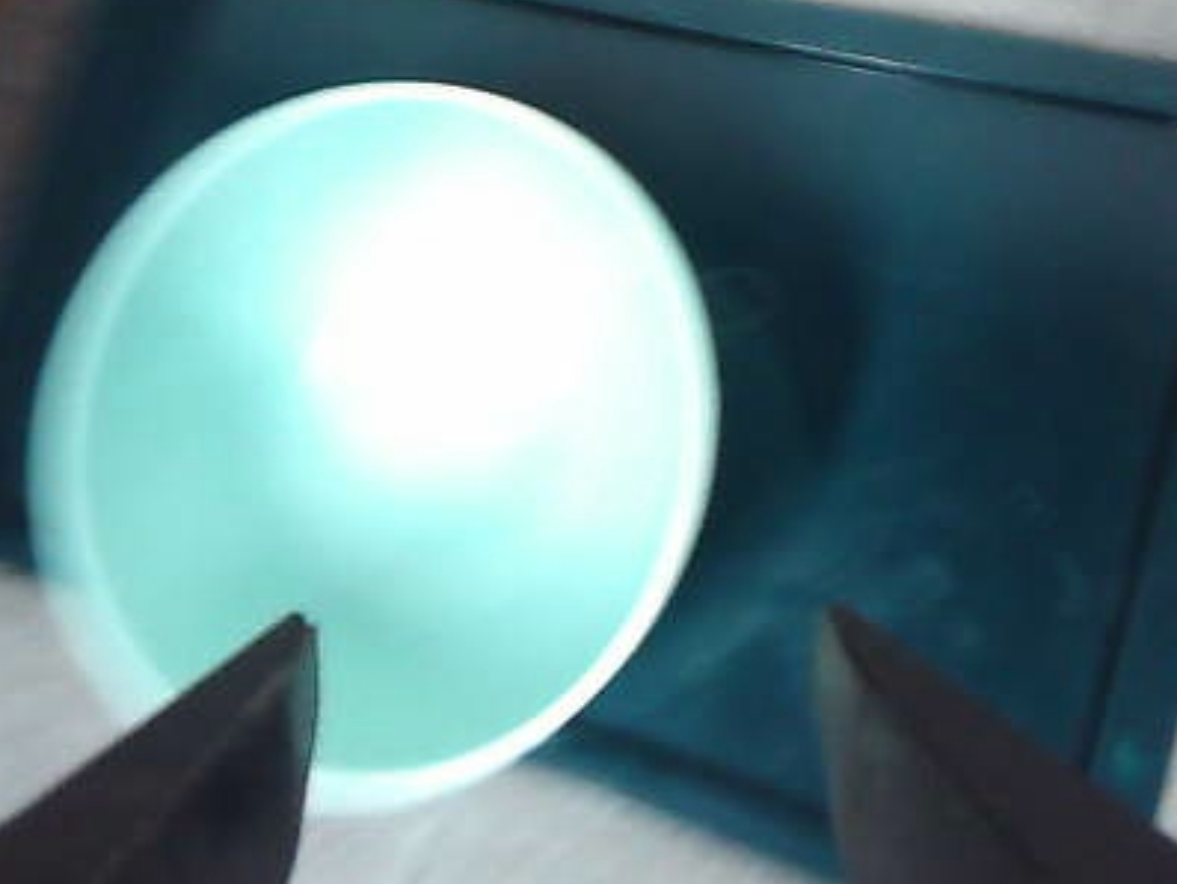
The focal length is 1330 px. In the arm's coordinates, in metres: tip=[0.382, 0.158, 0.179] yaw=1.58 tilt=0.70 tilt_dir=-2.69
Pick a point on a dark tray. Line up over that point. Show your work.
Dark tray: at (994, 262)
Spot straight below the gripper: (812, 671)
Offset right in the image ≈ 0.038 m
Offset up in the image ≈ 0.077 m
Image right, in the arm's axes = (cos(yaw), sin(yaw)) = (cos(1.58), sin(1.58)) = (-0.009, 1.000)
Image up, in the arm's axes = (-sin(yaw), cos(yaw)) = (-1.000, -0.009)
Move = offset right × image right + offset up × image up = 0.038 × (-0.009, 1.000) + 0.077 × (-1.000, -0.009) = (-0.077, 0.037) m
Goal = tip + move = (0.382, 0.158) + (-0.077, 0.037) = (0.305, 0.195) m
Distance to move = √((-0.077)² + 0.037²) = 0.085 m
Lined up to begin with (within 0.02 m)? 0.085 ≥ 0.02, so no
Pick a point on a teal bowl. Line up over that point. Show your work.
Teal bowl: at (380, 366)
Spot straight below the gripper: (812, 671)
Offset right in the image ≈ -0.087 m
Offset up in the image ≈ 0.062 m
Image right, in the arm's axes = (cos(yaw), sin(yaw)) = (cos(1.58), sin(1.58)) = (-0.009, 1.000)
Image up, in the arm's axes = (-sin(yaw), cos(yaw)) = (-1.000, -0.009)
Move = offset right × image right + offset up × image up = -0.087 × (-0.009, 1.000) + 0.062 × (-1.000, -0.009) = (-0.061, -0.088) m
Goal = tip + move = (0.382, 0.158) + (-0.061, -0.088) = (0.321, 0.070) m
Distance to move = √((-0.061)² + (-0.088)²) = 0.107 m
Lined up to begin with (within 0.02 m)? 0.107 ≥ 0.02, so no
